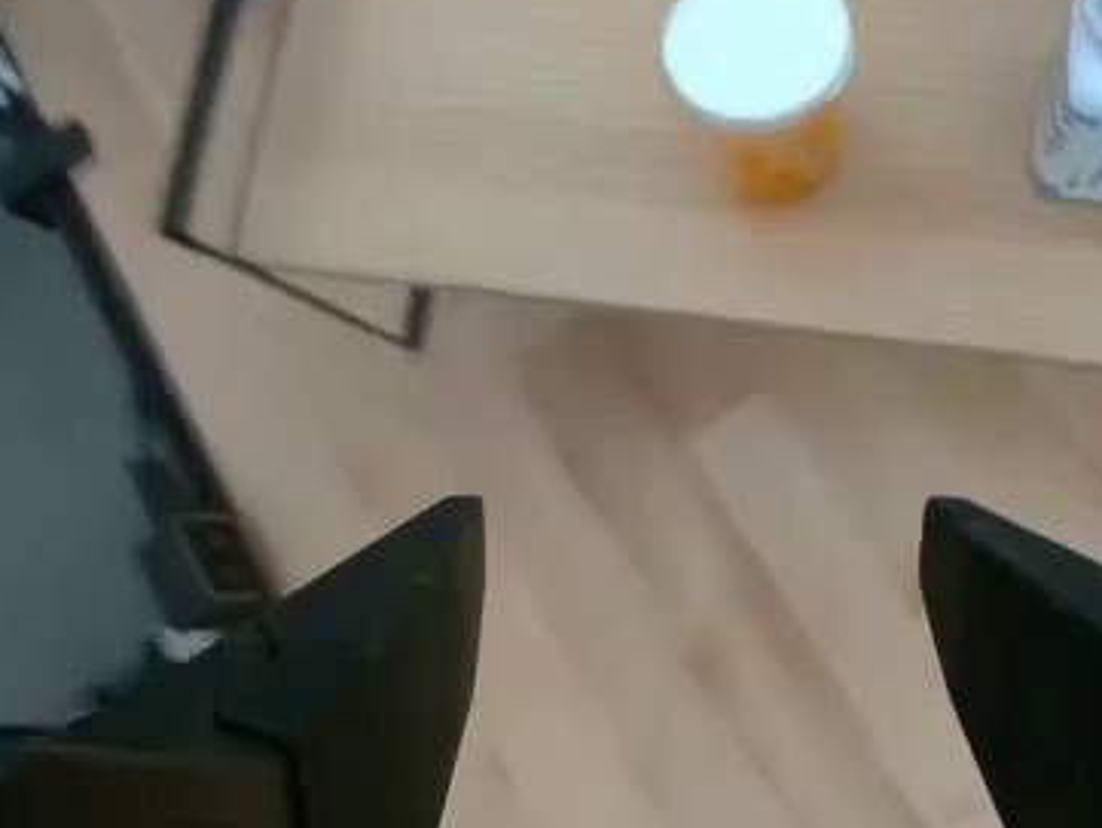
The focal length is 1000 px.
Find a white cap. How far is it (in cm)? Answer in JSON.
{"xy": [761, 19], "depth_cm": 23.6}
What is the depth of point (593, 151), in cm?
31.4
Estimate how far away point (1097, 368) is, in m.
0.274
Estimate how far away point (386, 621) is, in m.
0.075
